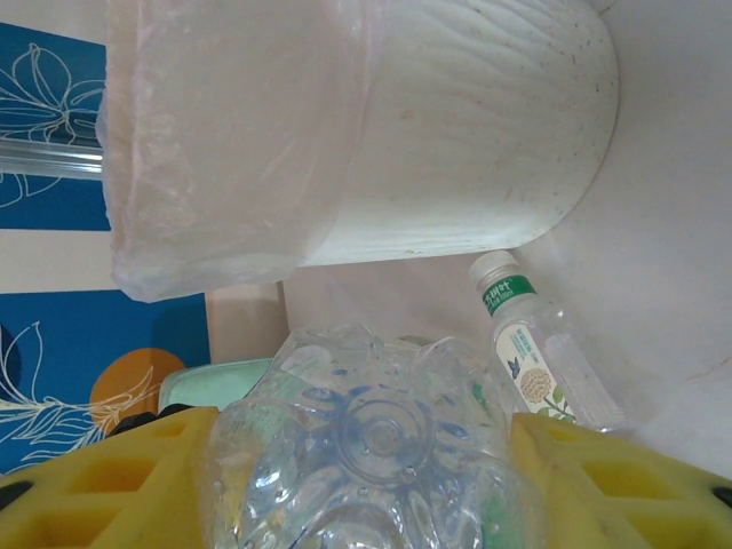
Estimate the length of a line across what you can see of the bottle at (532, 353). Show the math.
Physical span ≈ 6.3 cm
Edges: (498, 374), (571, 330)
Span in the image = √((571 - 498)² + (374 - 330)²) = 85 px
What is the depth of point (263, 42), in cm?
15.5
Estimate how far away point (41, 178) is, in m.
0.756
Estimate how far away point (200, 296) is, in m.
0.832
